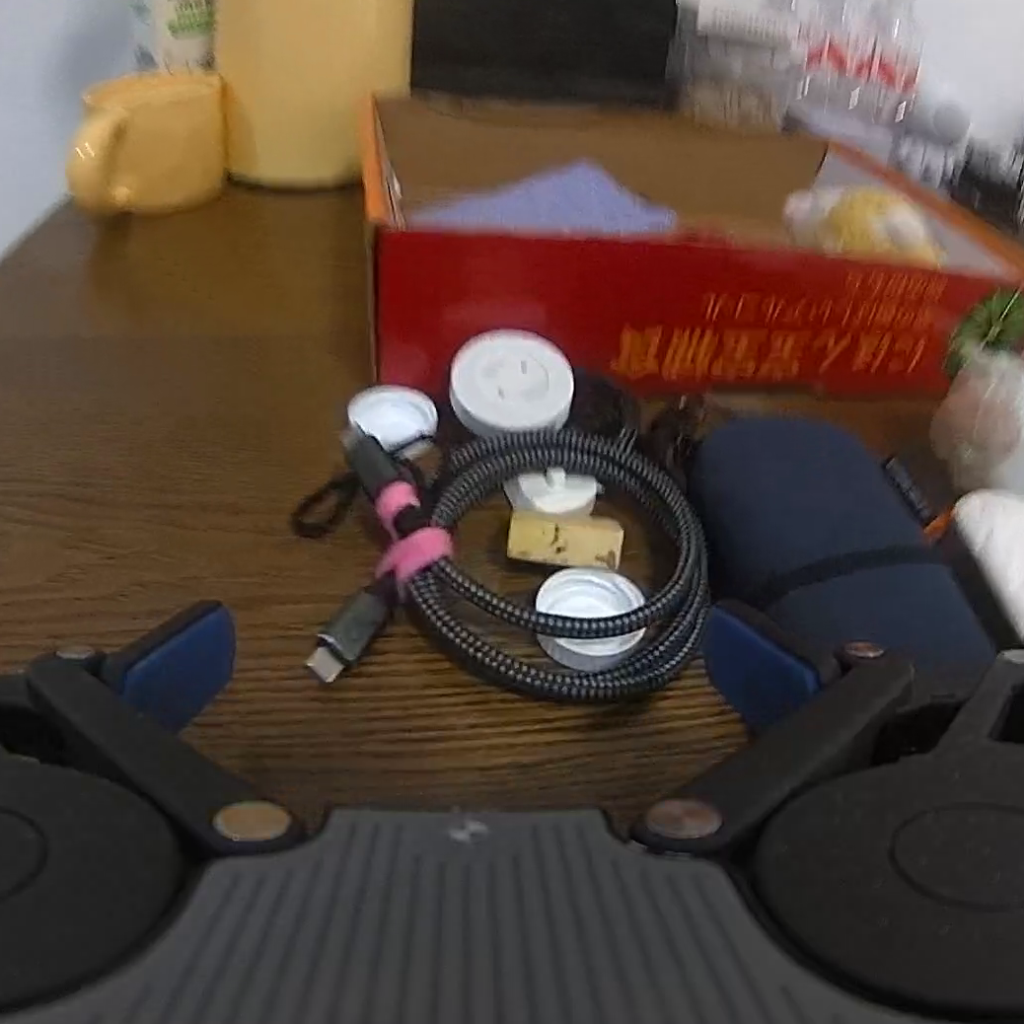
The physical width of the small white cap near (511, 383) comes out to 4.1 centimeters.
